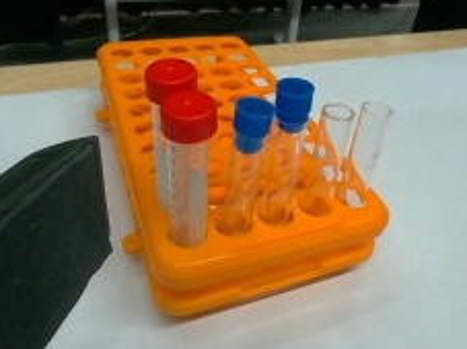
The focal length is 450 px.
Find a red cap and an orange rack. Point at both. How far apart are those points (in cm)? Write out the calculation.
Red cap: pixel (190, 122), depth ≈ 16.0 cm
Orange rack: pixel (206, 276), depth ≈ 19.8 cm
Difference across the image ≈ 6.7 cm
Depth difference = 19.8 - 16.0 = 3.8 cm
Distance = √(difference across the image² + depth difference²) = √(6.7² + 3.8²) = 7.7 cm
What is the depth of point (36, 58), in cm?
168.2
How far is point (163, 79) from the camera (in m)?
0.174
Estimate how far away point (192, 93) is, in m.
0.173
